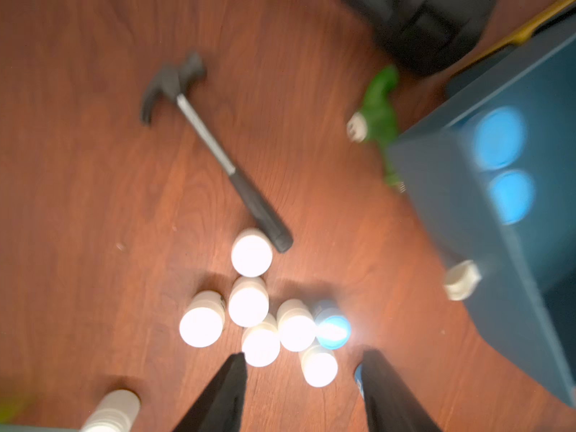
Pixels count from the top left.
If you want to line up with the hammer, is it a left or a right move? Answer: Left
If you want to line up with the green toy drill, is it a left or a right move? Answer: Right
Along the approach direction, how far is the green toy drill past the fingertips? Answer: 17.0 cm
Please report the up or down distance, in the wrist camera image, between the gripper's pointing line and the green toy drill. Answer: 6.3 cm up
